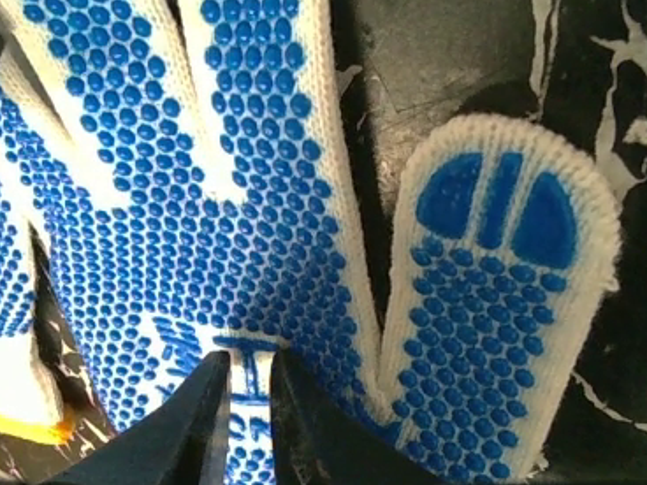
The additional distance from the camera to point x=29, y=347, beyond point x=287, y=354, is 0.07 m.
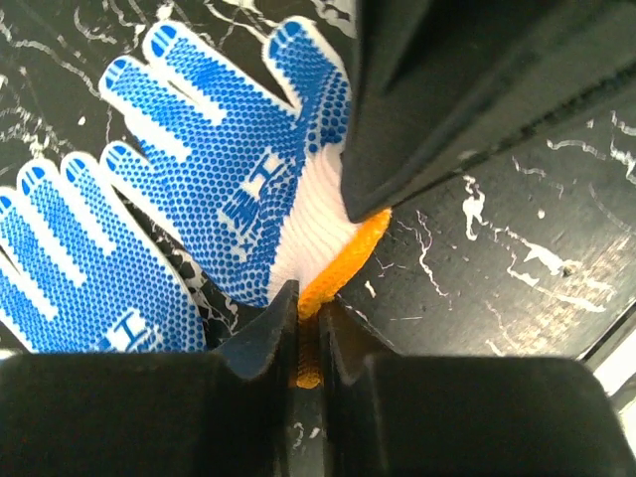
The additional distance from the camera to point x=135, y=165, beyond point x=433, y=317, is 0.04 m.
